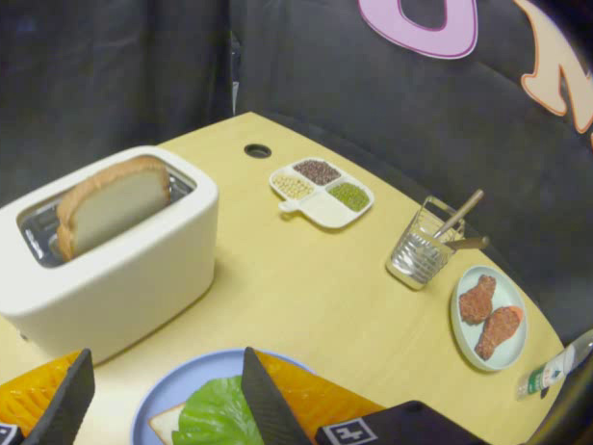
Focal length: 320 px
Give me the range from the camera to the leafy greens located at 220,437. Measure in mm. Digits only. 203
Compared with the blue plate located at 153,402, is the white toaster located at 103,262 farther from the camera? No.
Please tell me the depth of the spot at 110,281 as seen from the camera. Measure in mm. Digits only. 197
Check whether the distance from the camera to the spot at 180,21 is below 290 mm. No.
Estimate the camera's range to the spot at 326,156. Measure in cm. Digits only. 68.3
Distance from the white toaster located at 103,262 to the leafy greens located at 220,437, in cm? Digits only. 19.6
